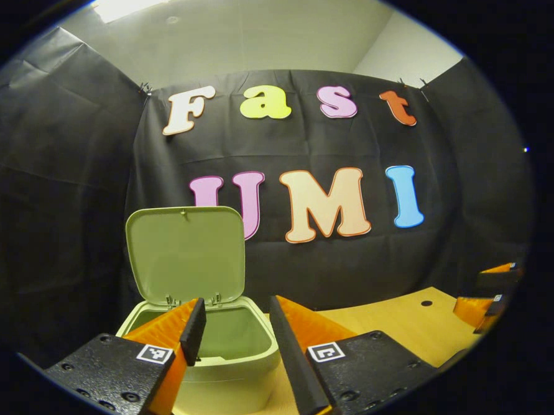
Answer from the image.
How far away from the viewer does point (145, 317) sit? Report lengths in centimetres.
That's 23.3 cm.
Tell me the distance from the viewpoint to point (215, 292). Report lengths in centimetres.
The depth is 31.1 cm.
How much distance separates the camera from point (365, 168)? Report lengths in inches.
Depth: 29.2 in.
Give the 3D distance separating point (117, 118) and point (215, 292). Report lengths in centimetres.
Around 90.3 cm, point to point.
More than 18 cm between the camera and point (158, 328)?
No.
